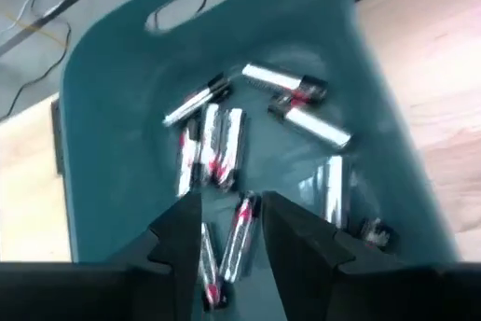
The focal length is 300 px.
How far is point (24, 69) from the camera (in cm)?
171.7
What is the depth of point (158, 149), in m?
0.201
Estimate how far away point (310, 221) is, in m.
0.080
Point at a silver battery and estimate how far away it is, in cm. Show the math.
Pixel: (213, 117)
Endpoints: (207, 184), (213, 103)
Size in the image = sqrt((213 - 207)^2 + (184 - 103)^2) = 81 px
True size: about 5.1 cm
Depth = focal length * true size / size in the image = 300 * 5.1 / 81 = 18.9 cm
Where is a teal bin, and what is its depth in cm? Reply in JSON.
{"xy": [282, 26], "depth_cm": 16.9}
